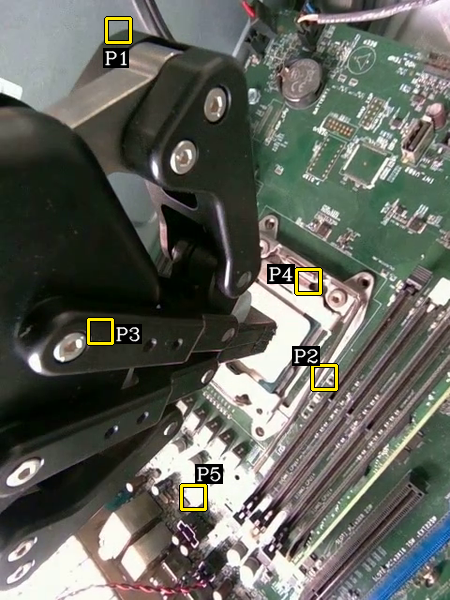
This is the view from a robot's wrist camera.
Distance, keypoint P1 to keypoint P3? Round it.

~14 cm

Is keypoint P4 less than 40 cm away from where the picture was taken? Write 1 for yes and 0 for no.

1

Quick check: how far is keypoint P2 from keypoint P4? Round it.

~5 cm

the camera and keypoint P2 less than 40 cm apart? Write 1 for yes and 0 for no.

1

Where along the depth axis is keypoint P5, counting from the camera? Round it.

~22 cm

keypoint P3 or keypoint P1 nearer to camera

keypoint P3

